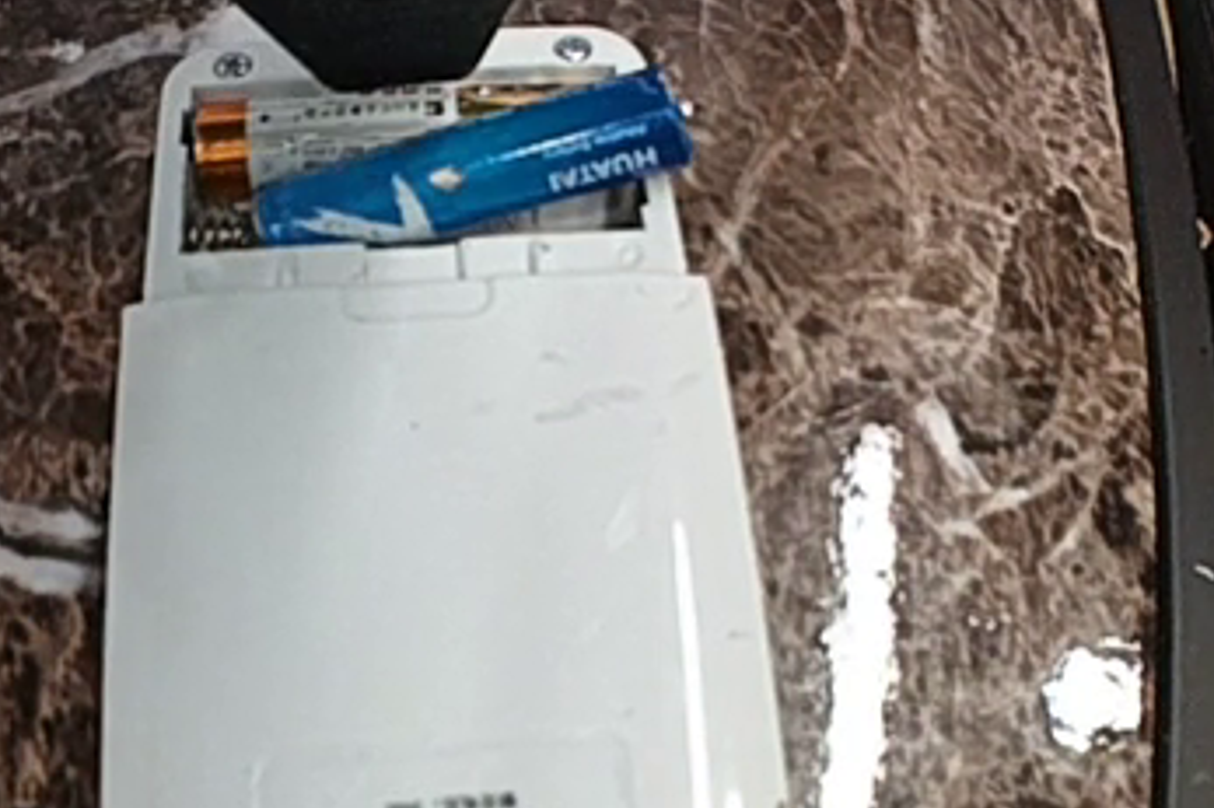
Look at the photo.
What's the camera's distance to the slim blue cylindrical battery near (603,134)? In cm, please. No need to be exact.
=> I'd estimate 11 cm.
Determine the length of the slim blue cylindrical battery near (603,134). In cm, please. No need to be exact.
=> I'd put the slim blue cylindrical battery near (603,134) at 4 cm.
